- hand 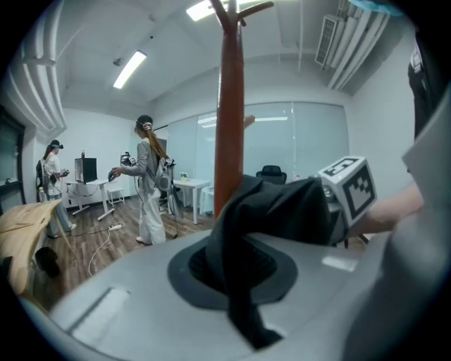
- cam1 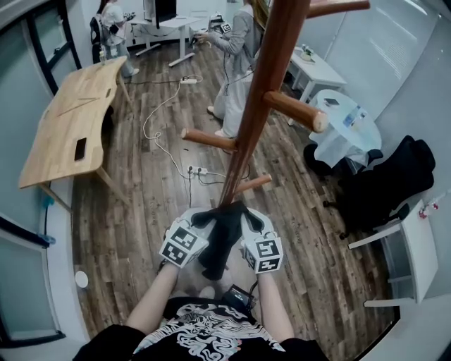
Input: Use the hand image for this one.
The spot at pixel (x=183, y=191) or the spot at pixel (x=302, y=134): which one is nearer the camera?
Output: the spot at pixel (x=302, y=134)
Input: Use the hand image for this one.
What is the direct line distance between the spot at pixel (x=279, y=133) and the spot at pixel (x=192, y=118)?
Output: 2.15 m
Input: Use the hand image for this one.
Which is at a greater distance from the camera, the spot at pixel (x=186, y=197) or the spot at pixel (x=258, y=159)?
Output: the spot at pixel (x=186, y=197)
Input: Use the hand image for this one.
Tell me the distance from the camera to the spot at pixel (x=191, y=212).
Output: 2.39 m
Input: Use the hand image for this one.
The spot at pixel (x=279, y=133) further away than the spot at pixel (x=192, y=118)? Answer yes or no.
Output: no
